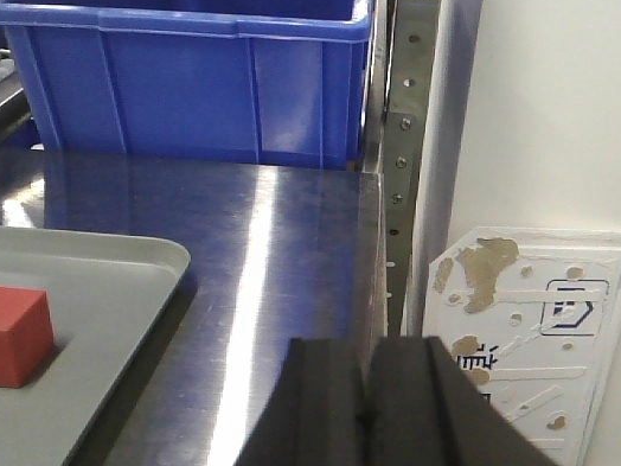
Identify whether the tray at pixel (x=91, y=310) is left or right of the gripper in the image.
left
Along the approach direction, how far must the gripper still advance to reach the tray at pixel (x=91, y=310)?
roughly 0.201 m
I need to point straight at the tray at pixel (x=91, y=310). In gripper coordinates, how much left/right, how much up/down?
0.156 m left; 0.101 m down
